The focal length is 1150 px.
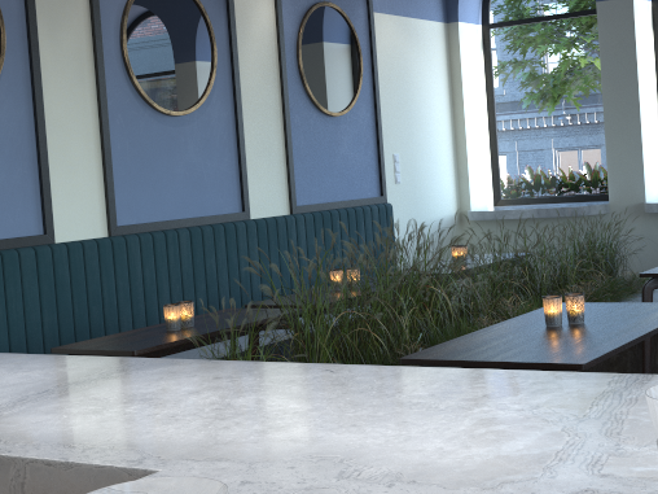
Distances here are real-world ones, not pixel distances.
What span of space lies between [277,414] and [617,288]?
5845 mm

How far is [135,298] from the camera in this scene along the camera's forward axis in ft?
22.1

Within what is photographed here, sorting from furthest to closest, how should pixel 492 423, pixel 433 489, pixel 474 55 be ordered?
1. pixel 474 55
2. pixel 492 423
3. pixel 433 489

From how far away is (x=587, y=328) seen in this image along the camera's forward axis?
174 inches

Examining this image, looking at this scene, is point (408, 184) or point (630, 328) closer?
point (630, 328)

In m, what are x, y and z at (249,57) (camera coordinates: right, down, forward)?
(-0.54, -1.28, 7.80)

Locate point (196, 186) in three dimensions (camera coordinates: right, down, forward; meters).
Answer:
(-0.84, -0.39, 7.32)

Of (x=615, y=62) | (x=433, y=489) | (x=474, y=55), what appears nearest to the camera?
(x=433, y=489)

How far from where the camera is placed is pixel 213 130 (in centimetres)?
746

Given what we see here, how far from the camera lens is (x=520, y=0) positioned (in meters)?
10.3

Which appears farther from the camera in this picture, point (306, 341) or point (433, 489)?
point (306, 341)

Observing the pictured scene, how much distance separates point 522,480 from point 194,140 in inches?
247

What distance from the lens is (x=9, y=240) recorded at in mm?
6055

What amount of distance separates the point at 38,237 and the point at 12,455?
486cm

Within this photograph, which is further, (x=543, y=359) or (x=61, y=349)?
(x=61, y=349)

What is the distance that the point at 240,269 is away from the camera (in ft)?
24.7

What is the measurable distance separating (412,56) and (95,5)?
368 centimetres

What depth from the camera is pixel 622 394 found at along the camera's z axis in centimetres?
155

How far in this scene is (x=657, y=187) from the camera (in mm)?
9585

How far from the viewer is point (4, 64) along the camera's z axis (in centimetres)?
608

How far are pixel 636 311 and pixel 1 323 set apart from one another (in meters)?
3.17

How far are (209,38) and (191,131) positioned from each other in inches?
25.3

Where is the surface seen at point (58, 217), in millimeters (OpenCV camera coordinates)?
(-1475, -165, 6368)
